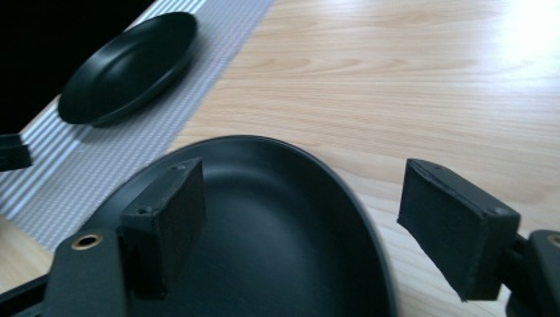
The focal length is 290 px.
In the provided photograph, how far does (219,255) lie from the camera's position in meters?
0.182

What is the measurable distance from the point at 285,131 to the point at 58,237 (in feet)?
0.748

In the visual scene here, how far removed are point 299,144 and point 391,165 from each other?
70 mm

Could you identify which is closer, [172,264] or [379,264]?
[172,264]

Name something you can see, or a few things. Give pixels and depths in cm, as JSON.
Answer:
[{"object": "smaller plate", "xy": [128, 65], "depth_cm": 40.9}, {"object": "placemat", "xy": [131, 144], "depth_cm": 30.4}]

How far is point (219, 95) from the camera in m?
0.300

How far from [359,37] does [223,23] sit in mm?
208

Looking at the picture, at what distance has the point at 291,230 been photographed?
17.2 cm

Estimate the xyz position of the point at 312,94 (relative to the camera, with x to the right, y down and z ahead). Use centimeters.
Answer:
(2.9, -5.6, 25.1)

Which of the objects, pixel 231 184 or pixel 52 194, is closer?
pixel 231 184

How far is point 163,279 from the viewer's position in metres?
0.068

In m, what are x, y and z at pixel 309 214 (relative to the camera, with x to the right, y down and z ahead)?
(0.018, 0.033, 0.169)

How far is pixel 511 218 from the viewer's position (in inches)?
2.45

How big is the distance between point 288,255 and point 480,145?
0.133 m

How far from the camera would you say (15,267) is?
0.257 meters

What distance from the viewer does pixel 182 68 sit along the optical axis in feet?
1.091

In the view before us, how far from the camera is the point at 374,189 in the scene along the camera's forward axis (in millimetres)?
181

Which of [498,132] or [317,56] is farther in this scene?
[317,56]
